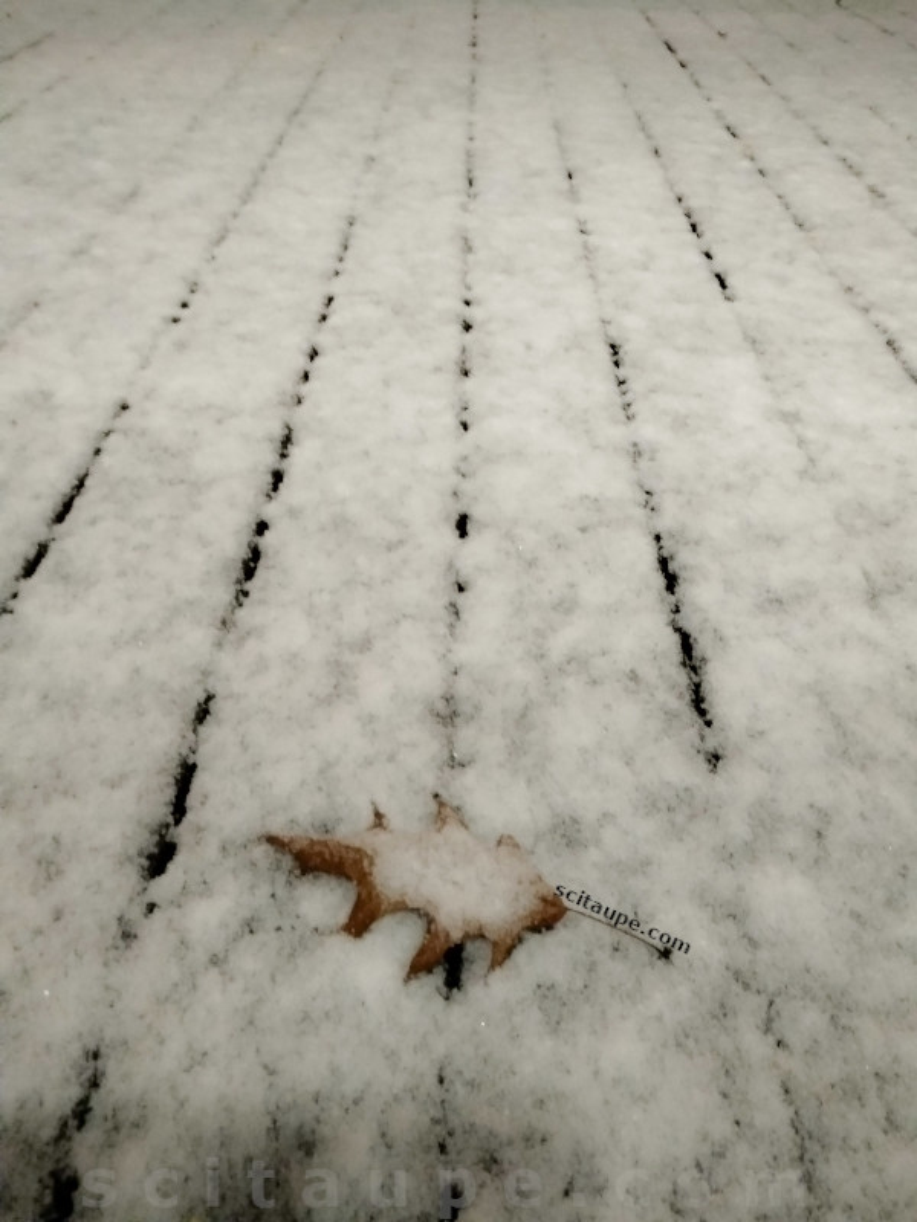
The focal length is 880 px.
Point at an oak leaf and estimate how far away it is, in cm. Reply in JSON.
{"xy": [436, 883], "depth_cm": 35.7}
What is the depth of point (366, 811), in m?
0.38
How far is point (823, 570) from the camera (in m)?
0.48
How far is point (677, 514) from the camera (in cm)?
50.5
